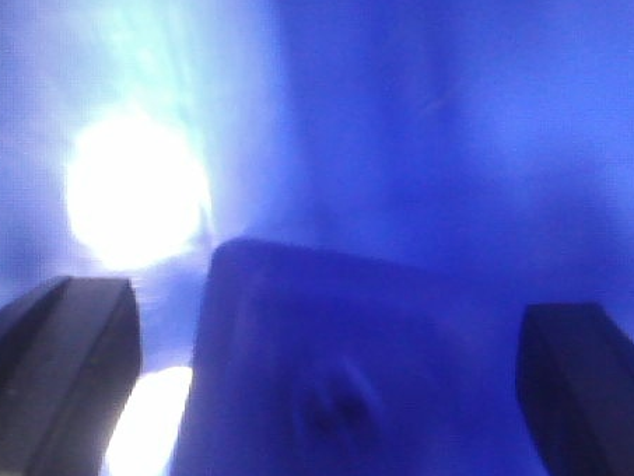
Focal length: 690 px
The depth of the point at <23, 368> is 0.089m.
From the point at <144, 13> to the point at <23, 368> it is 0.121m.
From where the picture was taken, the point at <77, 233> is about 0.179m away.
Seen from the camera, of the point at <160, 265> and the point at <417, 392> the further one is the point at <160, 265>.
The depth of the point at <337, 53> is 0.184m.
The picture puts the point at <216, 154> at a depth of 0.179m.
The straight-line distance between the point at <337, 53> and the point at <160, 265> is 0.073m.
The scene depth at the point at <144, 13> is 0.182m.
